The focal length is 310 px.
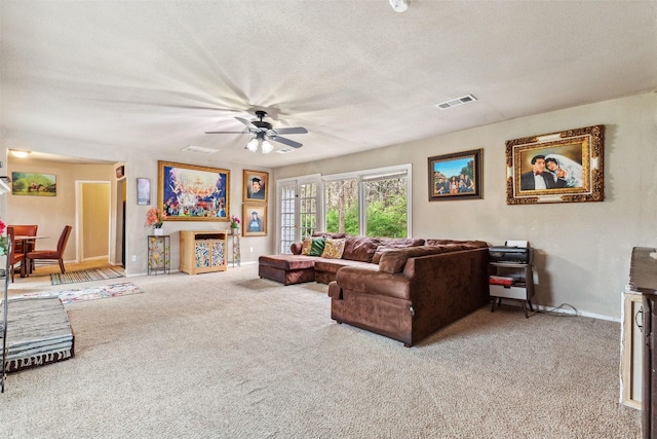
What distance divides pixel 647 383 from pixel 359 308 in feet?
7.07

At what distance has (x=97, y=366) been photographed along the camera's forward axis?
2379mm

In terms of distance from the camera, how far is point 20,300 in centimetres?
323

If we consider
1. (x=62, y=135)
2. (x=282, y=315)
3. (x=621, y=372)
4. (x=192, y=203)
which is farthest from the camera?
(x=192, y=203)

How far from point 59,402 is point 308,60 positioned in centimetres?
307

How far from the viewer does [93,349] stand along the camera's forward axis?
2.69 metres

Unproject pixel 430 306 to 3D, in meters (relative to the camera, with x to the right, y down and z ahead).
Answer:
(1.00, 0.85, 3.02)

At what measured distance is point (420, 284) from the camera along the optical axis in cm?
287

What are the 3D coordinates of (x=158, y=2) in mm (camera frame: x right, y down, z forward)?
(-1126, -1435, 2047)

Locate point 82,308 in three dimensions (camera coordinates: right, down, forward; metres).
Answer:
(-3.07, 1.12, 3.86)

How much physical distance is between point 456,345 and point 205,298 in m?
3.35

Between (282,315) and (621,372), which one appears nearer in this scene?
(621,372)

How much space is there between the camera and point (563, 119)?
3.93 metres

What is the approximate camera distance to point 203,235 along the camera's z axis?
6844 mm

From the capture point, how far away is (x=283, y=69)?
2.93 m

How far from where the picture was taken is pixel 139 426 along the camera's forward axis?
5.51 ft

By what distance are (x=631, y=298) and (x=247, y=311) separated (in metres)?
3.53

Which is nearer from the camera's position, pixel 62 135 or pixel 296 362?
pixel 296 362

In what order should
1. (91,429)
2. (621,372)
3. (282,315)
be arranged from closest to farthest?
(91,429) → (621,372) → (282,315)

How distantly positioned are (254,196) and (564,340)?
6.90m

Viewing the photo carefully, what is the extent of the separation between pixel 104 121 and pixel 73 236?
502cm

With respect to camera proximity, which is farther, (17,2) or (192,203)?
(192,203)

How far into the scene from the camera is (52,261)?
25.5ft
